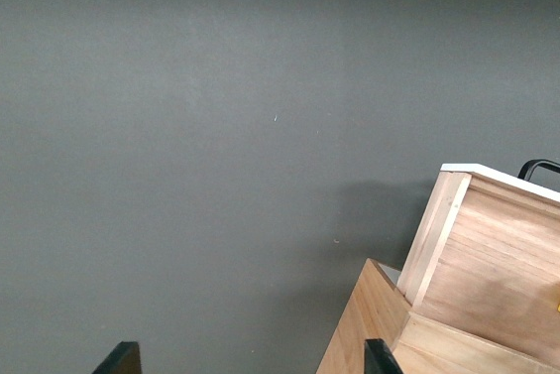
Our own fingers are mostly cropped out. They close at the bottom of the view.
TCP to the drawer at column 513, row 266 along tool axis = 0.306 m
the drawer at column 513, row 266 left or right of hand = right
